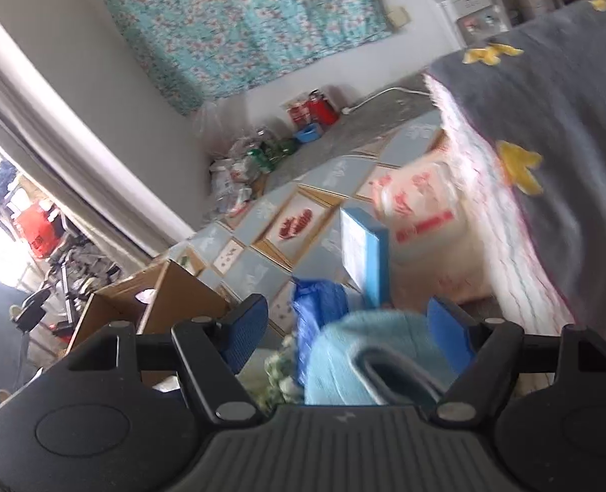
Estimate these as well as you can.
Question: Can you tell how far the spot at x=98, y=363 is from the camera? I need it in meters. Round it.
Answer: The camera is 0.08 m from the spot at x=98, y=363.

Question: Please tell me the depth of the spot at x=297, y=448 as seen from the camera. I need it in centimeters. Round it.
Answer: Somewhere near 5 cm.

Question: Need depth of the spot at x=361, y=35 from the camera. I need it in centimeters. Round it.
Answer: It's about 153 cm away.

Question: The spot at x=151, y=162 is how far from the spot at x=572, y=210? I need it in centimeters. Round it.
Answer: Roughly 188 cm in a straight line.

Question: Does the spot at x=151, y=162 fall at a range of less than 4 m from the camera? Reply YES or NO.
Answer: YES.

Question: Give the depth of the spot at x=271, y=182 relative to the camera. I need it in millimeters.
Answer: It's roughly 1808 mm from the lens.

